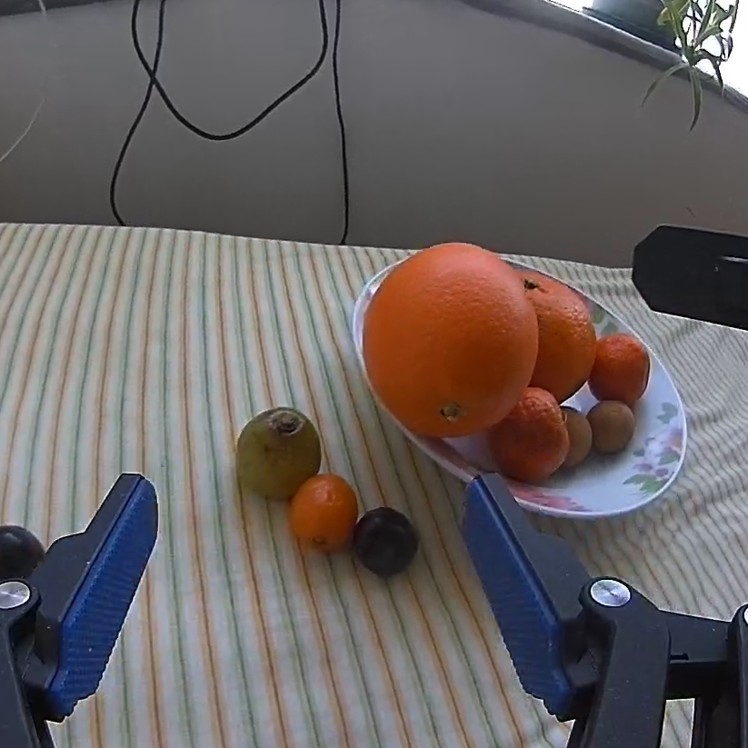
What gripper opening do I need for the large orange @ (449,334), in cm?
6.2 cm
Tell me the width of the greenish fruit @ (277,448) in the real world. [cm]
3.2 cm
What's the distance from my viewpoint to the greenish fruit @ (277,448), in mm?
199 mm
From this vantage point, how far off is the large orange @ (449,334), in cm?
17.4 cm
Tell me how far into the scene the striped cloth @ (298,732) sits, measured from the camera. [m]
0.140 m
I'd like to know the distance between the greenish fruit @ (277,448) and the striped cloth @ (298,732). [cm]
10.0 cm
